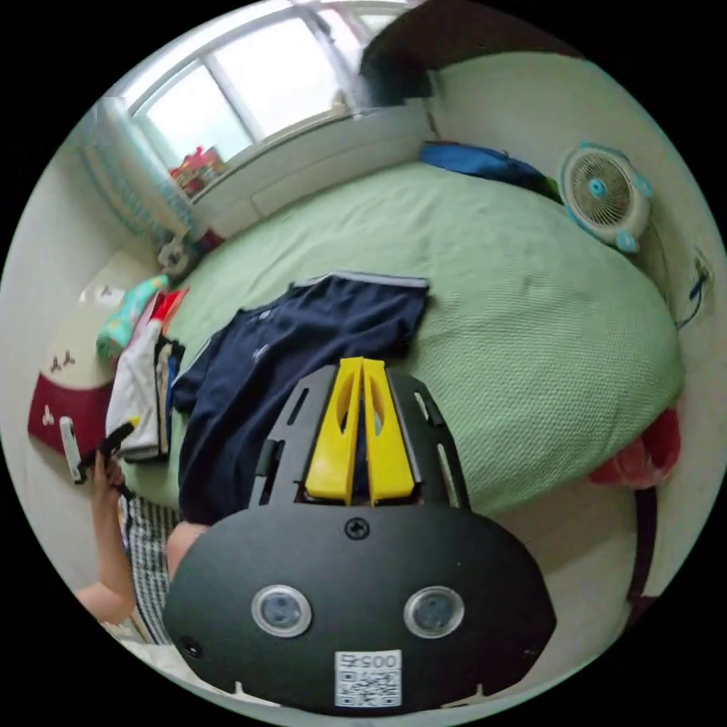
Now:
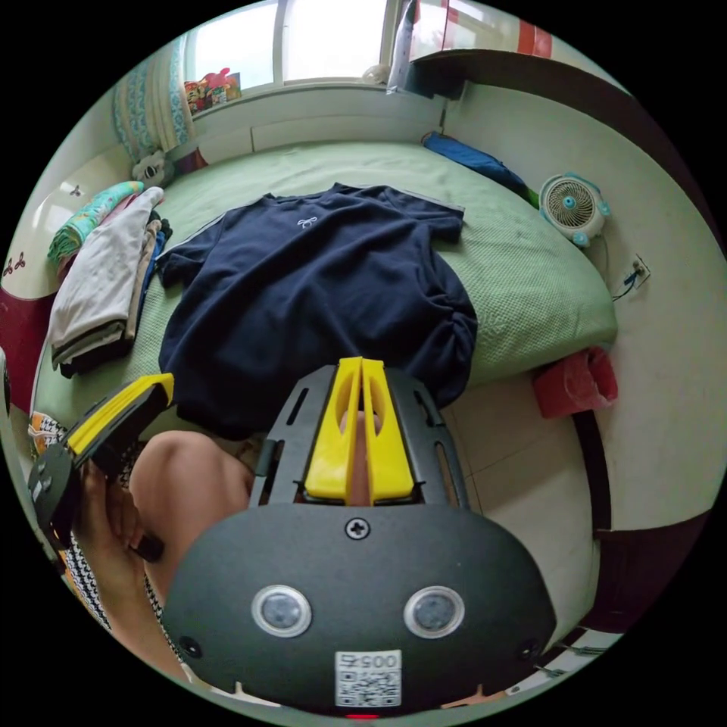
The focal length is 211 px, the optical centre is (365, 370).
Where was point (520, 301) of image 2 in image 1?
[491, 442]
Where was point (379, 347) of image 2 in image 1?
hidden
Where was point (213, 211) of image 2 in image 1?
[209, 326]
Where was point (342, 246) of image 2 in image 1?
[271, 399]
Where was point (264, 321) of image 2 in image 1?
[224, 476]
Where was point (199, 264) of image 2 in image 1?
[194, 401]
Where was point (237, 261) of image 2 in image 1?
[216, 401]
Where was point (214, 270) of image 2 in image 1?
[201, 413]
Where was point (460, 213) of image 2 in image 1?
[423, 289]
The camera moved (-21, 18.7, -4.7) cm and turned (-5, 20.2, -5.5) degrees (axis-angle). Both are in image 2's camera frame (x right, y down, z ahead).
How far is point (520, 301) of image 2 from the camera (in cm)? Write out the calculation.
Match in image 1: (491, 442)
Lens distortion: too large to triangulate
Depth ≈ 29.3 cm
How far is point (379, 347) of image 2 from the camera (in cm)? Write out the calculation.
Match in image 1: hidden, so can't triangulate
Depth ≈ 24.1 cm
